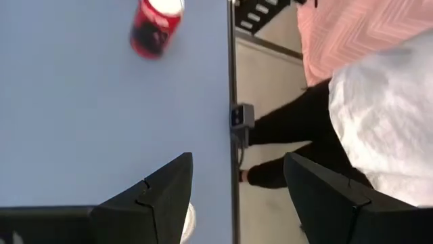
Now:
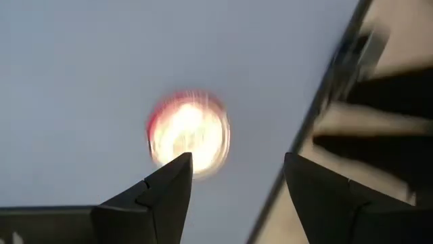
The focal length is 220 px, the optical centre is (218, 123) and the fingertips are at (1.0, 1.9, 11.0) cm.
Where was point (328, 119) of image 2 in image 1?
[245, 161]
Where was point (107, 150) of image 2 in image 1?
out of view
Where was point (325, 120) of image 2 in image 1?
[244, 163]
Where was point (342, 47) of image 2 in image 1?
[232, 113]
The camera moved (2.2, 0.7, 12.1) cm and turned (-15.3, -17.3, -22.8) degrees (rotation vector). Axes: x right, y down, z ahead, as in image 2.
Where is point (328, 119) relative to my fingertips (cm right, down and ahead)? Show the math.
In image 1: (245, 161)
Lens distortion: small
With the camera's turn undone = (245, 161) rotated by (15.3, 17.3, 22.8) degrees = (308, 125)
Shift in x = 308 - 328 = -20 px
Pixels from centre = 308 - 218 = 90 px
Depth = (focal length · move right - pixels from centre · move ahead) / shift = (220 · 2.2 - 90 · 12.1) / (-20) = (484 - 1089) / (-20) = -605 / (-20) = 30.2 cm
Right of the camera ≈ 15.2 cm
Down from the camera ≈ -0.6 cm
From the fingertips = (right, down, depth) - fingertips = (15.2, -0.6, 30.2) - (1.0, 1.9, 11.0) = (14.2, -2.5, 19.2) cm
Is that point where the fingertips would close? no
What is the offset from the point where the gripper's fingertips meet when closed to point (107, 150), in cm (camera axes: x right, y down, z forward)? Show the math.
In image 1: out of view, so can't triangulate
Depth ≈ 25.2 cm
Right of the camera ≈ -12.9 cm
Down from the camera ≈ 3.1 cm
From the fingertips = (right, down, depth) - fingertips = (-12.9, 3.1, 25.2) - (1.0, 1.9, 11.0) = (-13.9, 1.2, 14.2) cm
Is that point where the fingertips would close? no
